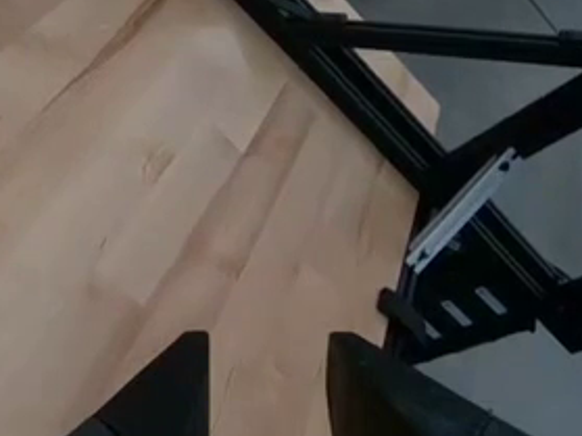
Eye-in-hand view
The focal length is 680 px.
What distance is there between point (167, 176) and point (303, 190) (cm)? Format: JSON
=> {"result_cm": 15.2}
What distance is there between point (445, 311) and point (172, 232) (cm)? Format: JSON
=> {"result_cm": 46.1}
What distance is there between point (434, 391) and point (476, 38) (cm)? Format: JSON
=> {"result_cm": 60.7}
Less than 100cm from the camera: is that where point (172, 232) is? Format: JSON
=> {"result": true}
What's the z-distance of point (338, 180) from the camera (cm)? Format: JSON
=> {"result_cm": 65.9}
